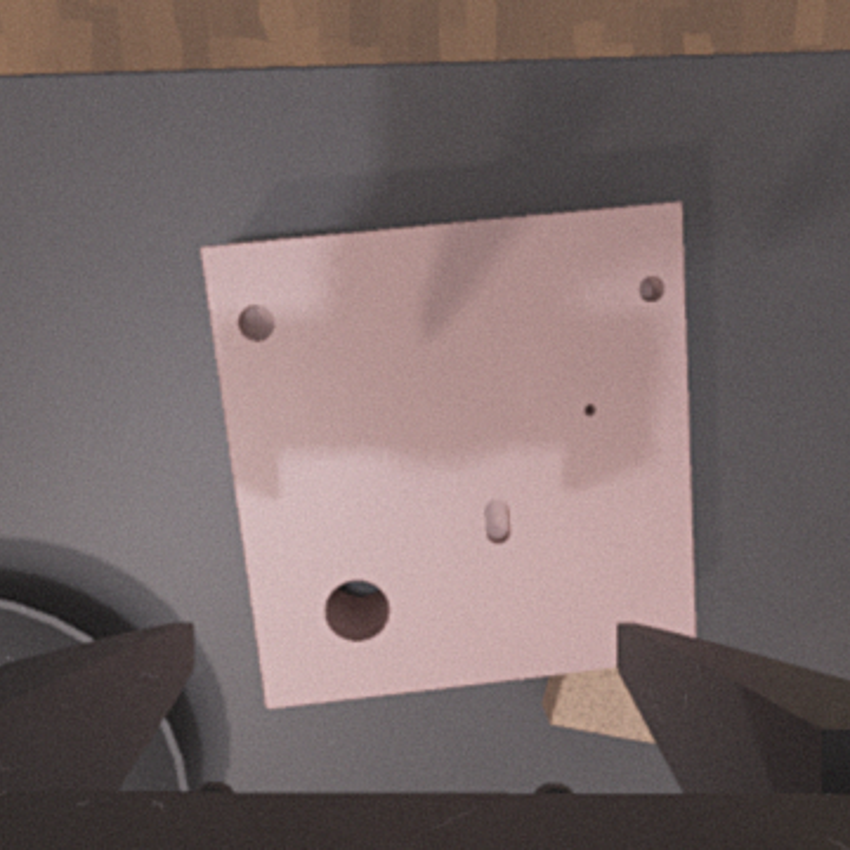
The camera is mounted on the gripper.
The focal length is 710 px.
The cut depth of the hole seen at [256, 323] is 10 millimeters.
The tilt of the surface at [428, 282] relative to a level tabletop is 0°.
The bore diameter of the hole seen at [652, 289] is 9 millimeters.
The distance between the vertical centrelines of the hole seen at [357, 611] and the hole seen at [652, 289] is 157 millimeters.
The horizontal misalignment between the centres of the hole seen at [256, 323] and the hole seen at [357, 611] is 111 millimeters.
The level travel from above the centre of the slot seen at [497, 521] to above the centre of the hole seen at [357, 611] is 62 millimeters.
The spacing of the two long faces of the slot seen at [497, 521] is 9 millimeters.
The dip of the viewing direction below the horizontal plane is 80°.
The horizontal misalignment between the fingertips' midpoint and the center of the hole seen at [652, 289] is 121 millimeters.
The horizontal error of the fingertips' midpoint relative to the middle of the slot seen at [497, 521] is 39 millimeters.
